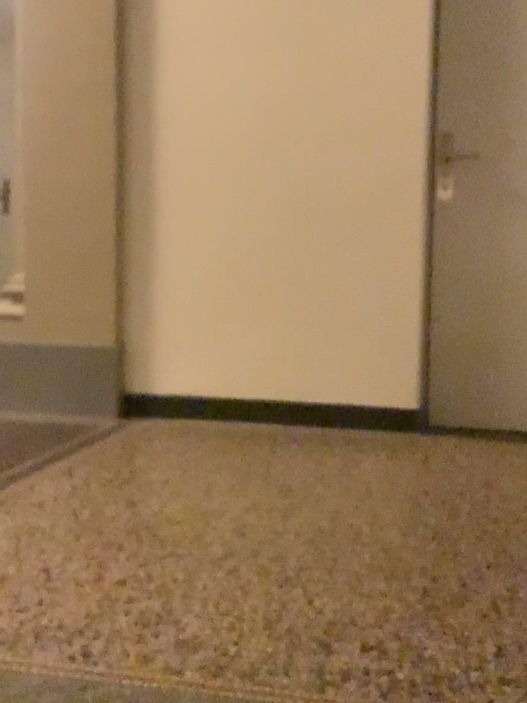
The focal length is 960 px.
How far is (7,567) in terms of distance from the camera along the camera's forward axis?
2.00m

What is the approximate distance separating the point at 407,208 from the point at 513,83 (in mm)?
594

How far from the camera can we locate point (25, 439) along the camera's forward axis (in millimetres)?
3233

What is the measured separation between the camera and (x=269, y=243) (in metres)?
3.57

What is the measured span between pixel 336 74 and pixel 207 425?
1366mm

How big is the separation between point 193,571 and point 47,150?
83.5 inches

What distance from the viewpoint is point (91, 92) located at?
3.63m

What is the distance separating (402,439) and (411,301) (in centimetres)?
50

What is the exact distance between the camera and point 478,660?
1622 mm

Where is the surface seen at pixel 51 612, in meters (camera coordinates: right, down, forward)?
(-0.39, 0.48, 1.78)

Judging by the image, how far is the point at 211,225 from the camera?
3.61m

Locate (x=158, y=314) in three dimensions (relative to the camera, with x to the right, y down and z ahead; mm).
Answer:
(-405, -143, 3683)

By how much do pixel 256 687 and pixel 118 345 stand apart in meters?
2.37

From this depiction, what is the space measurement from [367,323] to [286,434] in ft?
1.67

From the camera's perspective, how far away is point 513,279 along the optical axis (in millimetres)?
3502

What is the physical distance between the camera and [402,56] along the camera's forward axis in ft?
11.1

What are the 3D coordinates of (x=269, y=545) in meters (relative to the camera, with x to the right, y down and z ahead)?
(0.01, 0.44, 2.19)

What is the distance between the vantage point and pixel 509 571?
204 cm
